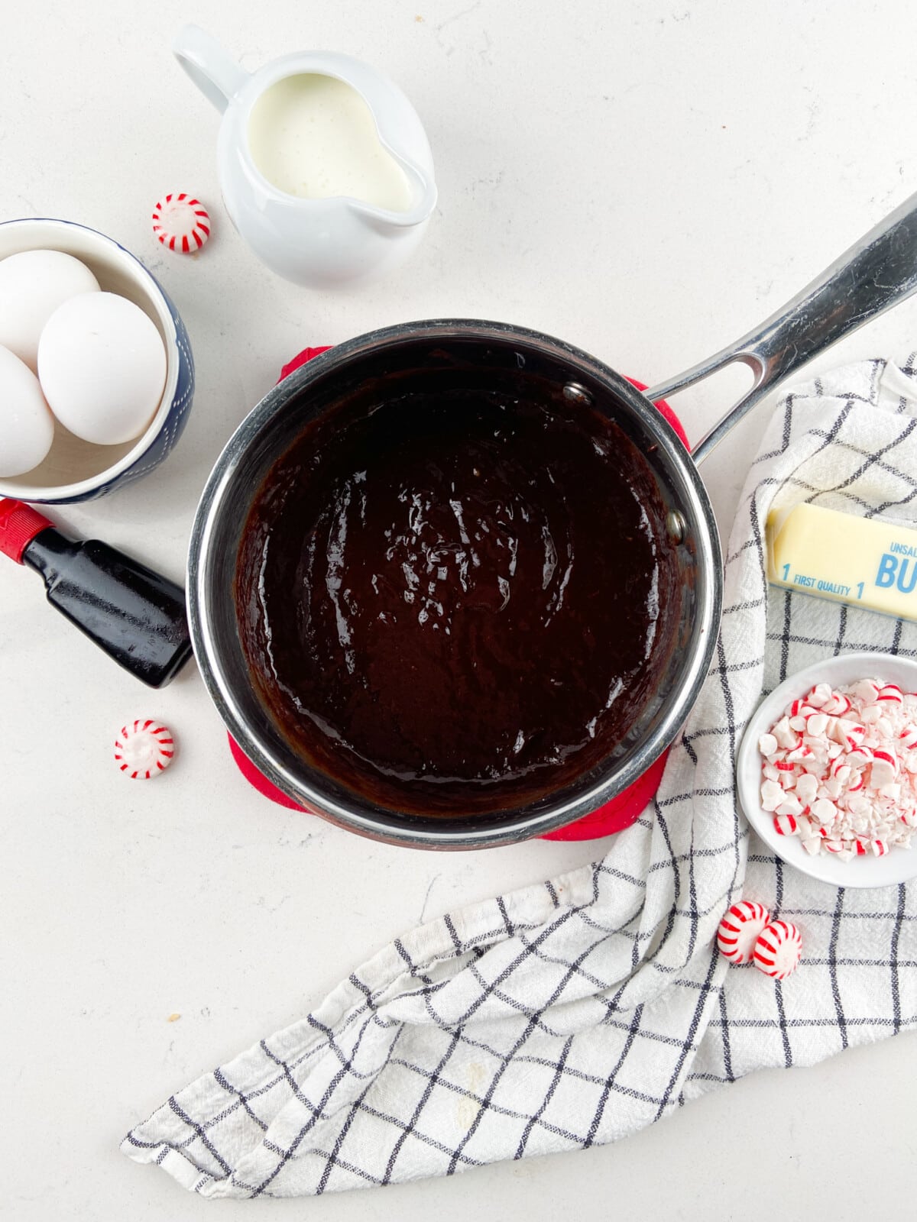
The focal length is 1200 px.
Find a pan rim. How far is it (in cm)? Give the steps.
Position in the image: (433, 825)
Opposite edges: (220, 455), (682, 722)
Apparent span = √((682 - 220)² + (722 - 455)²) = 534 px
Actual span ≈ 18.3 cm
Depth = focal length · actual span / apparent span = 1200 · 18.3 / 534 = 41.1 cm
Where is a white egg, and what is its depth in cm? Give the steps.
Position in the image: (102, 366)
Opposite edges: (89, 293), (115, 444)
Apparent span = √((115 - 89)² + (444 - 293)²) = 153 px
Actual span ≈ 5.7 cm
Depth = focal length · actual span / apparent span = 1200 · 5.7 / 153 = 44.7 cm
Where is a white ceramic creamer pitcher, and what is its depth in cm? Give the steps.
Position in the image: (295, 163)
Opposite edges: (195, 26), (403, 258)
Apparent span = √((403 - 195)² + (258 - 26)²) = 312 px
Actual span ≈ 11.7 cm
Depth = focal length · actual span / apparent span = 1200 · 11.7 / 312 = 45.0 cm
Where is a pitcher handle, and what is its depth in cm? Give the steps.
Position in the image: (208, 65)
Opposite edges: (180, 30), (232, 97)
Apparent span = √((232 - 180)² + (97 - 30)²) = 85 px
Actual span ≈ 3.1 cm
Depth = focal length · actual span / apparent span = 1200 · 3.1 / 85 = 43.8 cm
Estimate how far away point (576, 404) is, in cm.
43.4
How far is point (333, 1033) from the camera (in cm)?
54.3
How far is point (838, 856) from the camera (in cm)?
50.9
